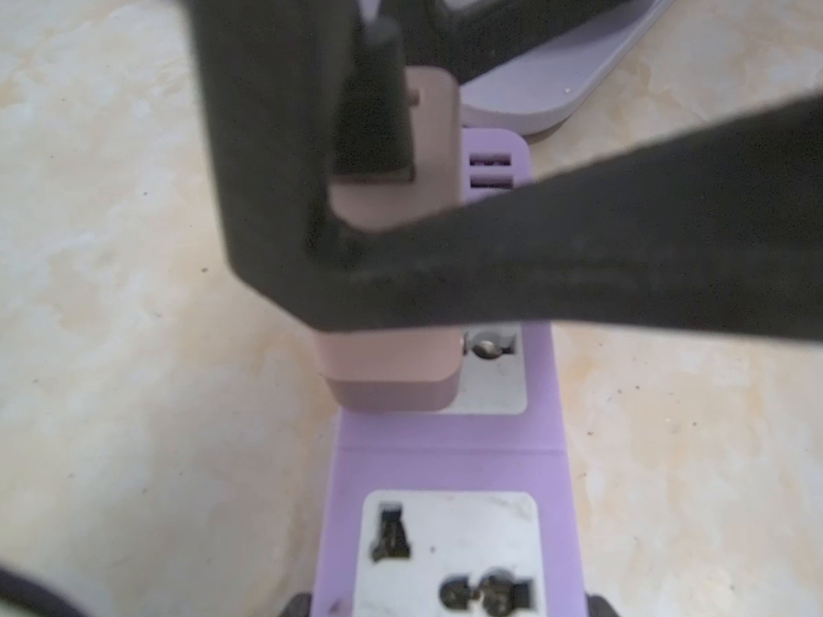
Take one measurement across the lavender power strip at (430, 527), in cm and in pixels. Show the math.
Real size ≈ 4.5 cm
Edge pixels: (323, 527), (576, 527)
Size in pixels = 576 - 323 = 253 px
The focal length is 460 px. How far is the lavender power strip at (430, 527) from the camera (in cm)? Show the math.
Distance = focal length · real size / size in pixels = 460 · 4.5 / 253 = 8.2 cm
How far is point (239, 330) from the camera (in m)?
0.137
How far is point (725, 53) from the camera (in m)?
0.224
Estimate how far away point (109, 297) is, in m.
0.142
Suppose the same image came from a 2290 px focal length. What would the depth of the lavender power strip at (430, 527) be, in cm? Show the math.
Distance = focal length · real size / size in pixels = 2290 · 4.5 / 253 = 40.7 cm
